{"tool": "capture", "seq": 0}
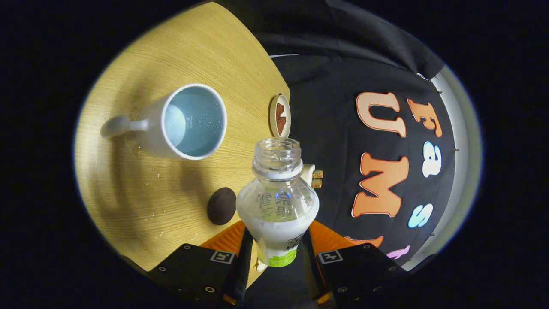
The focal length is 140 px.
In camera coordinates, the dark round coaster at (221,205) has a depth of 287 millimetres.
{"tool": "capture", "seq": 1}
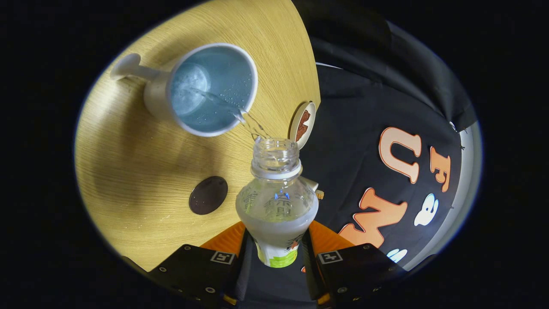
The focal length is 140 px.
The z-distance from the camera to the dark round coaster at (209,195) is 269 millimetres.
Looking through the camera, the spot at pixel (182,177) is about 195 millimetres away.
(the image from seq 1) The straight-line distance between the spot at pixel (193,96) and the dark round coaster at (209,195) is 225 millimetres.
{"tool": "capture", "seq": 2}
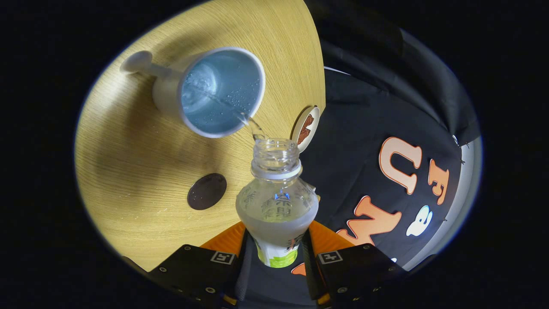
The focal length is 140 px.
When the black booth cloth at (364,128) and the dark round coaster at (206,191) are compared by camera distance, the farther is the black booth cloth.
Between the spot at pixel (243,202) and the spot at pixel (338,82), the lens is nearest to the spot at pixel (243,202).
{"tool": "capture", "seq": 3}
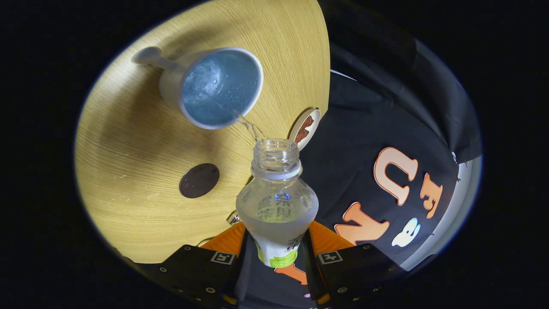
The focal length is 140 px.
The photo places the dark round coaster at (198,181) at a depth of 281 millimetres.
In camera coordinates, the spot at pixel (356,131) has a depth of 662 millimetres.
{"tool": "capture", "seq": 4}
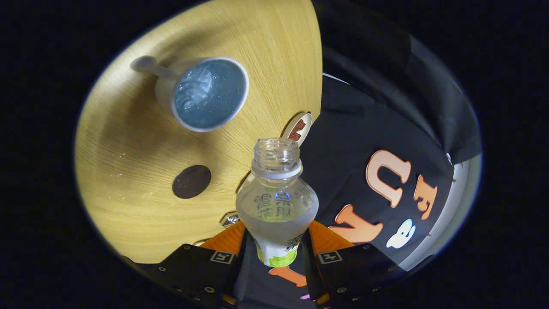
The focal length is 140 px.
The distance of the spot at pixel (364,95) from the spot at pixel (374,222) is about 881 millimetres.
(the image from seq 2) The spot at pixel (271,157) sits 85 millimetres from the camera.
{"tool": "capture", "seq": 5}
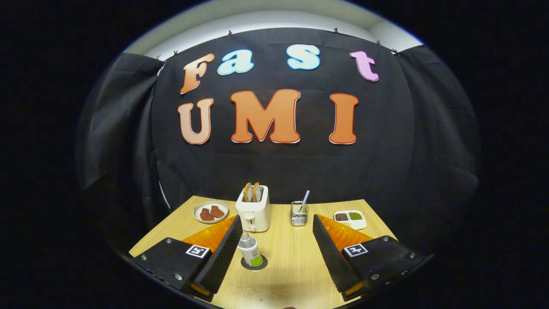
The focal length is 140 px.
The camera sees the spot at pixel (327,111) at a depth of 610 millimetres.
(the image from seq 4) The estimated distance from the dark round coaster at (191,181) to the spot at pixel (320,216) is 536 millimetres.
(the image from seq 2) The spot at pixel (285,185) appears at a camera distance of 91 millimetres.
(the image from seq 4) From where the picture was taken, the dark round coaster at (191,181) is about 282 millimetres away.
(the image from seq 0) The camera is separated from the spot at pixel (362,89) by 600 millimetres.
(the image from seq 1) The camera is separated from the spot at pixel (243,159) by 345 millimetres.
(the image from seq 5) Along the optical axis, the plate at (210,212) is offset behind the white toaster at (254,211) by 143 millimetres.
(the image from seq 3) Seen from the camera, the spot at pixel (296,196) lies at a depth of 92 millimetres.
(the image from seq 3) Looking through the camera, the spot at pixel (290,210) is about 87 millimetres away.
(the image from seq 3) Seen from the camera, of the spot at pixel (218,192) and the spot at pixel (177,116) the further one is the spot at pixel (218,192).
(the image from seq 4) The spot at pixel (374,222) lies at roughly 505 millimetres from the camera.
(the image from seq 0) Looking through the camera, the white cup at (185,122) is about 170 millimetres away.
